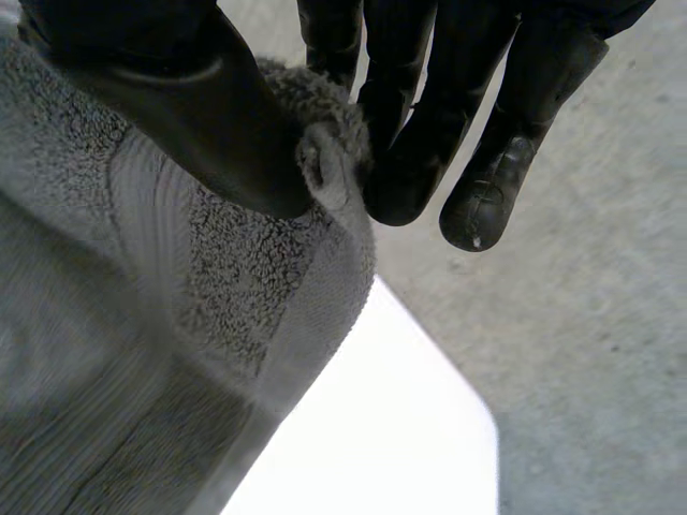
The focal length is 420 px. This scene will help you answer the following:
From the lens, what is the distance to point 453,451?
51.8 centimetres

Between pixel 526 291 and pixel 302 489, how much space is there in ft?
1.490

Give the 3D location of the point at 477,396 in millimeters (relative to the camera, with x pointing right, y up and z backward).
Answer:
(223, -232, -684)

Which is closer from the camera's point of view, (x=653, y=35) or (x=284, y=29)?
(x=653, y=35)

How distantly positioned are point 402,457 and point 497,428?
333 mm

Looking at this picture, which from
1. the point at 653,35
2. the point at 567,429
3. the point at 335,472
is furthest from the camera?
the point at 567,429

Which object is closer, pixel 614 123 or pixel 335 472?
pixel 335 472

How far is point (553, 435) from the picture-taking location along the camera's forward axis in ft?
2.181

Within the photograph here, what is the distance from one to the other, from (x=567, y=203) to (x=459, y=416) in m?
0.333

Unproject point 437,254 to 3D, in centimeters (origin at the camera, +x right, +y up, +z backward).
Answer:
(15.3, -0.1, -66.3)

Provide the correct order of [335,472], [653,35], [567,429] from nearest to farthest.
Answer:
[335,472]
[653,35]
[567,429]

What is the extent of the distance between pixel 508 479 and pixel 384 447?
415 mm

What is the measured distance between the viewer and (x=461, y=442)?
546 millimetres

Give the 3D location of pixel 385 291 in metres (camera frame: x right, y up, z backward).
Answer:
(0.074, -0.060, -0.683)

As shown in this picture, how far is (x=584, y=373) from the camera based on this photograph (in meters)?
0.626

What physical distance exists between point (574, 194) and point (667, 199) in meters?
0.107

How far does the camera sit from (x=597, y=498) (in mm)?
663

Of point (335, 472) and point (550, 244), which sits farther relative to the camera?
point (550, 244)

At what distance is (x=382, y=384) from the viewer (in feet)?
1.608

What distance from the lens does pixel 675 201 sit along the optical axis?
53.7 centimetres

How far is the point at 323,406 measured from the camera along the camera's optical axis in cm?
39.2

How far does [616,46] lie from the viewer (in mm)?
526

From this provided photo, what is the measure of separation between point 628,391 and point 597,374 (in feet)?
0.150
